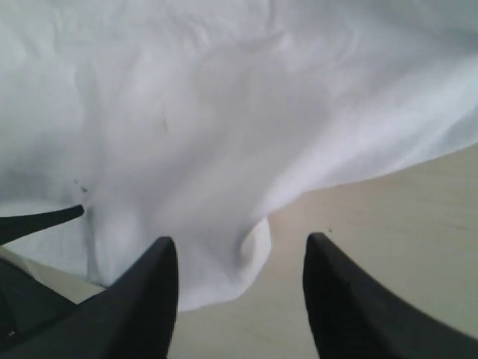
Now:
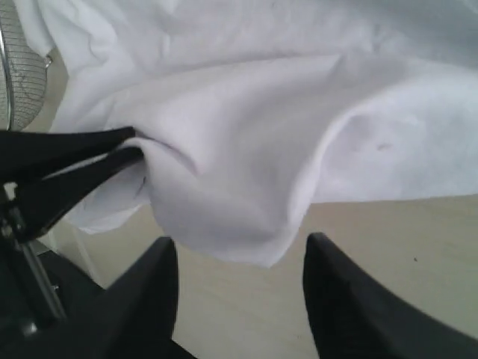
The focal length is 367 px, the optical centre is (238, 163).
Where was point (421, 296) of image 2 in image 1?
hidden
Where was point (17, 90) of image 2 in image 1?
out of view
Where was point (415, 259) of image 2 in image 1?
[331, 232]
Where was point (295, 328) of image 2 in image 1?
[230, 311]
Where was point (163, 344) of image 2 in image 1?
on the gripper
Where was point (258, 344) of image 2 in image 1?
[198, 329]
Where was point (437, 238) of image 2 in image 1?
[349, 209]
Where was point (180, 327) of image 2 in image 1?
hidden
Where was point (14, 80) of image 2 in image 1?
out of view
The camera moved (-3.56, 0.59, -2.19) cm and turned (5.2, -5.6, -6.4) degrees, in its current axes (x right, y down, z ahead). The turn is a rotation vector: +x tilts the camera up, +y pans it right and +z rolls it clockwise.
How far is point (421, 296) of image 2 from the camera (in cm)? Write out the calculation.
Match in image 1: hidden, so can't triangulate
Depth by eye ≈ 20.4 cm
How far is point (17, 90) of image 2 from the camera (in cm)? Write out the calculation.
Match in image 1: out of view, so can't triangulate
Depth by eye ≈ 47.0 cm
